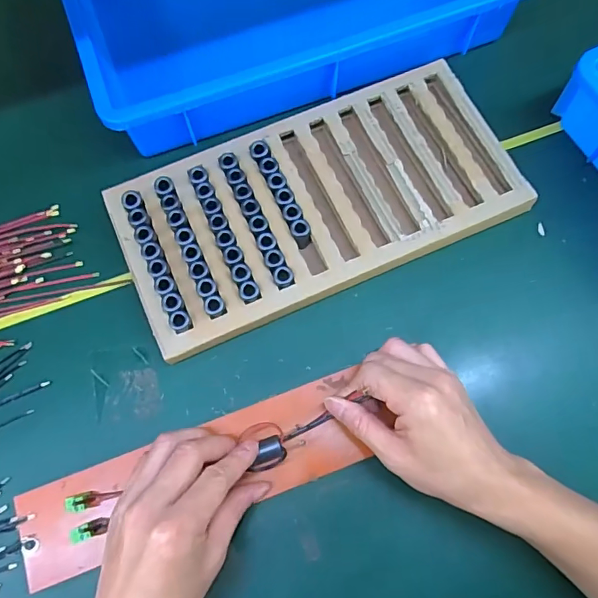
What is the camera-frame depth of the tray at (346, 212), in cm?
44.8
